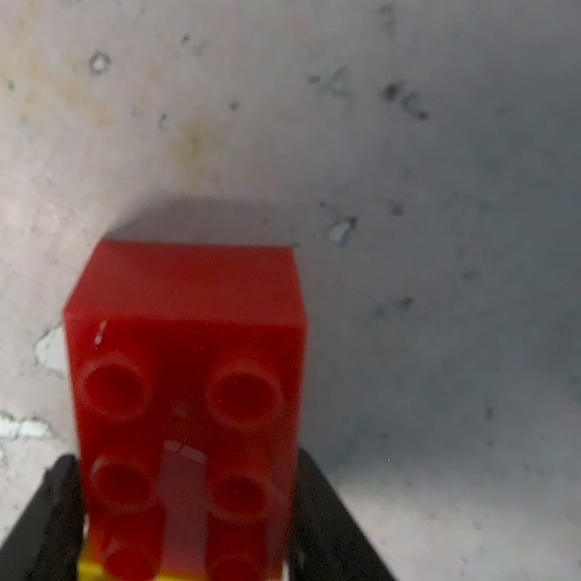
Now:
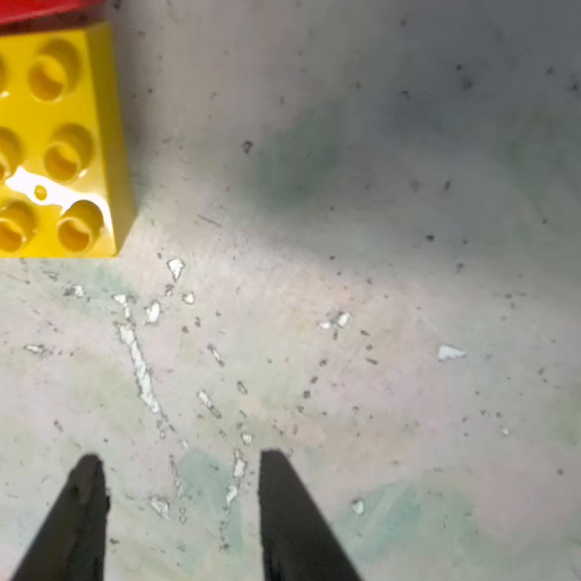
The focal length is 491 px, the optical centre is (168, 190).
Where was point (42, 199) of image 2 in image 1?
out of view
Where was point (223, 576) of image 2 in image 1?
out of view
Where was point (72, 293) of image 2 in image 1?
out of view
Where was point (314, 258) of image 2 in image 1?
out of view
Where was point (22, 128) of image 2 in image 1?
out of view
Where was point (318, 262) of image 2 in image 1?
out of view
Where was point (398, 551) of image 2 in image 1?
out of view
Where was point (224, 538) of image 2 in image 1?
out of view
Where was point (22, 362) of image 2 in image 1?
out of view
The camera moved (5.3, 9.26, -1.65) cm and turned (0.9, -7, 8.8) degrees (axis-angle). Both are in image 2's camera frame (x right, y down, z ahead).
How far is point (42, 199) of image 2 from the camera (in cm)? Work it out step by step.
Same point in image 1: out of view, so can't triangulate
Depth by eye: about 11.2 cm
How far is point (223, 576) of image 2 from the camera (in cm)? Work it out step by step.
Same point in image 1: out of view, so can't triangulate
Depth by eye: about 18.2 cm
